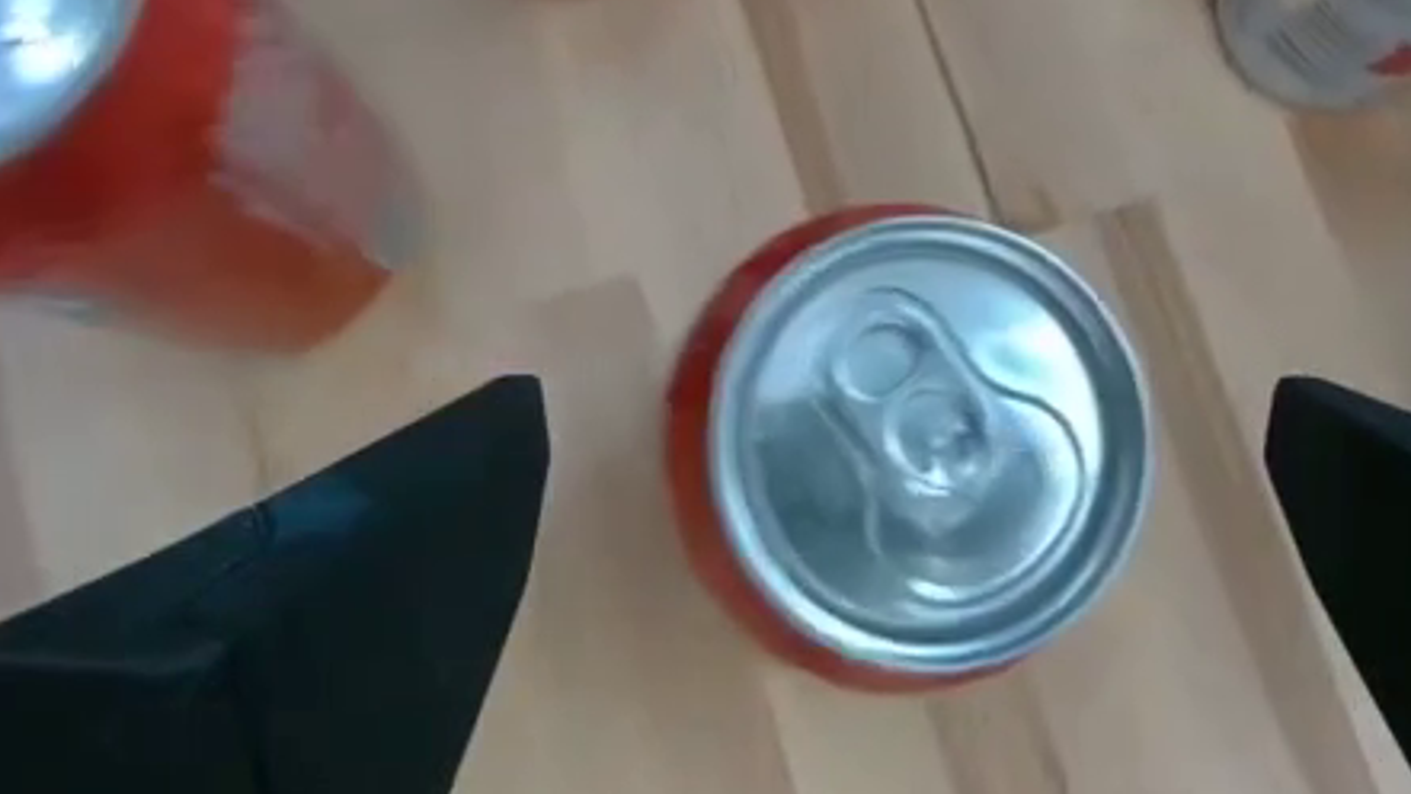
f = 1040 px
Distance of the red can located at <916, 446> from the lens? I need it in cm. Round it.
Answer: 12 cm
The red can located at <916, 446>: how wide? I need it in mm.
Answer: 60 mm
